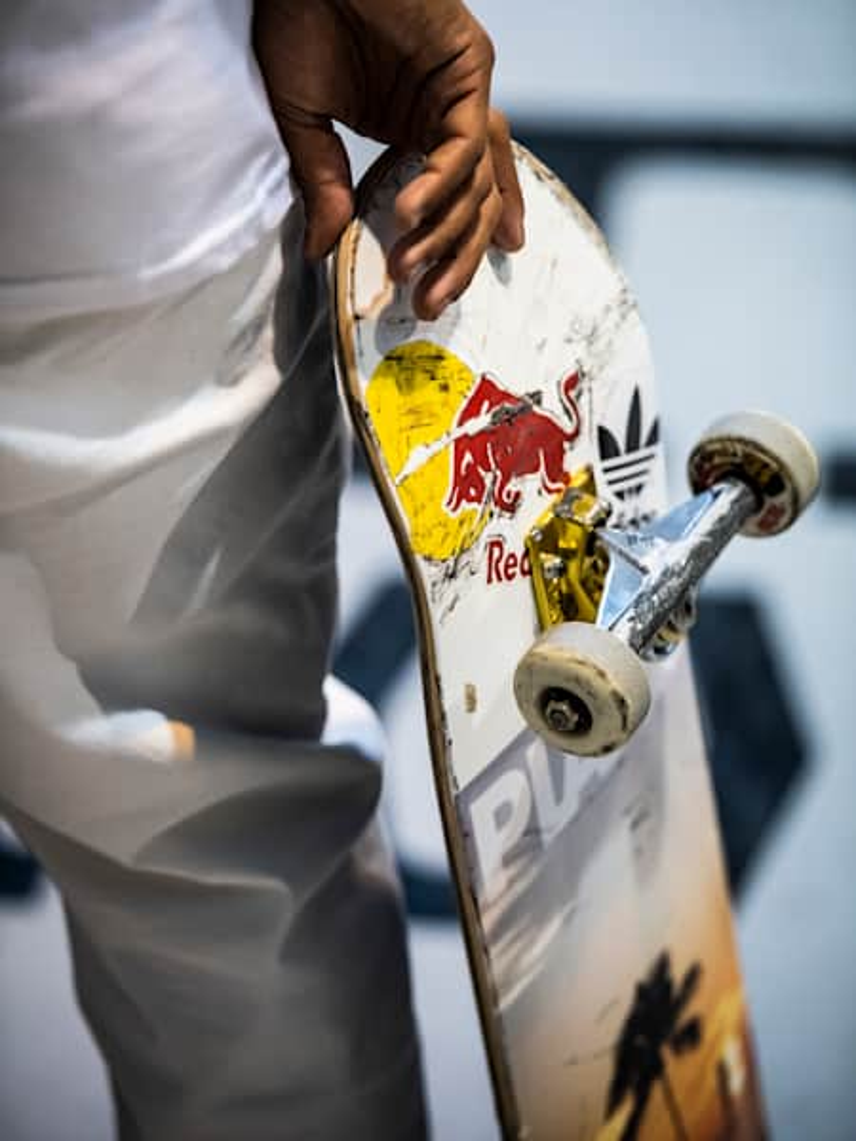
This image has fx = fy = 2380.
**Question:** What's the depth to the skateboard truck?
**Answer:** approx. 101.1 cm

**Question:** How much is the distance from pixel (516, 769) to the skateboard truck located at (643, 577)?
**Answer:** approx. 9.9 cm

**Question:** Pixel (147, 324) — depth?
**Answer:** approx. 93.2 cm

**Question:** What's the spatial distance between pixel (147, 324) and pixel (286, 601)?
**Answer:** approx. 15.8 cm

